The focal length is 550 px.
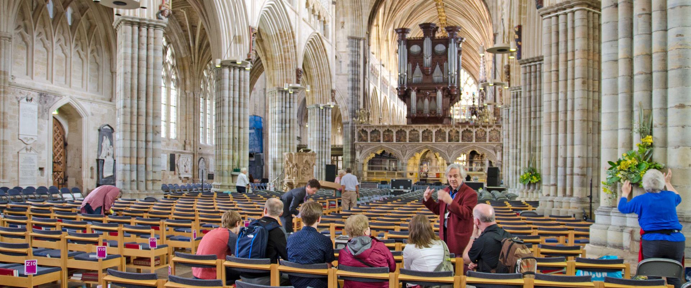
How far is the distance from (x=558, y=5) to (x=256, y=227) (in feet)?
34.1

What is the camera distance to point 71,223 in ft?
26.0

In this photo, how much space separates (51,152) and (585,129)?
20.9m

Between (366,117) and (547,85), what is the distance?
985 inches

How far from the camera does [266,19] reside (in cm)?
2761

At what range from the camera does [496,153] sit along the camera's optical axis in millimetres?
36344

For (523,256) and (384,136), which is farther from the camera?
(384,136)

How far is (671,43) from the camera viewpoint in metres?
7.17

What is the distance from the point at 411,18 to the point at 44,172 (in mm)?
41505

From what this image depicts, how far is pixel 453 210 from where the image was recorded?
5.02m

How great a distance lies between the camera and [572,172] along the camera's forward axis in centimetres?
1249

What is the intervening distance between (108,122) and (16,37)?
5.78 metres

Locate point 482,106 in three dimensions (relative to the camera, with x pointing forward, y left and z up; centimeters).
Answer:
(4872, -1220, 332)

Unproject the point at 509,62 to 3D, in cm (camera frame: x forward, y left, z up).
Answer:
(2806, -841, 418)

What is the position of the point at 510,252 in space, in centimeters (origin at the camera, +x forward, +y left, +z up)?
(408, -123, -81)

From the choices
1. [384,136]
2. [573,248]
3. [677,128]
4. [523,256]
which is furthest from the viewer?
[384,136]

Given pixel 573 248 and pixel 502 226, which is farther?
pixel 502 226

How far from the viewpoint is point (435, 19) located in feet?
200

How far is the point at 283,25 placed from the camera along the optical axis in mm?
28156

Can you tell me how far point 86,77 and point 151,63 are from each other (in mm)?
10946

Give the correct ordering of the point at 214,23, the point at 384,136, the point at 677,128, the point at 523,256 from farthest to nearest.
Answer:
1. the point at 384,136
2. the point at 214,23
3. the point at 677,128
4. the point at 523,256

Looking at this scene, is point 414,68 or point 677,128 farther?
point 414,68

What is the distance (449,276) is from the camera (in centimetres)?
408
